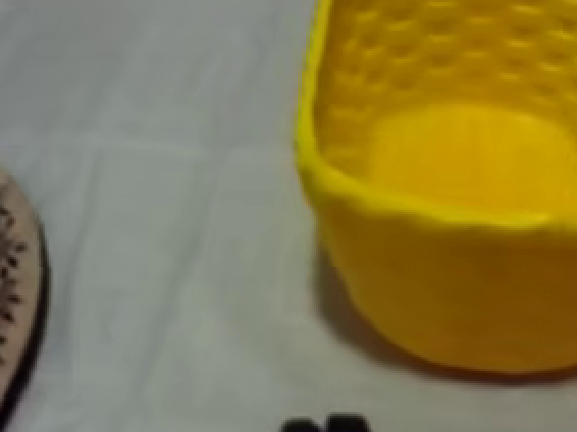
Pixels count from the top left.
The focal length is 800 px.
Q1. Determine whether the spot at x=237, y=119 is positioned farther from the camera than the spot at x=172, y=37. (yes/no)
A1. No

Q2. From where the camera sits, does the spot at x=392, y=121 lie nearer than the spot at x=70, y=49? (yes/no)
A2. Yes

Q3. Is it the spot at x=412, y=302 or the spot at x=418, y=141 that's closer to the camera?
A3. The spot at x=412, y=302

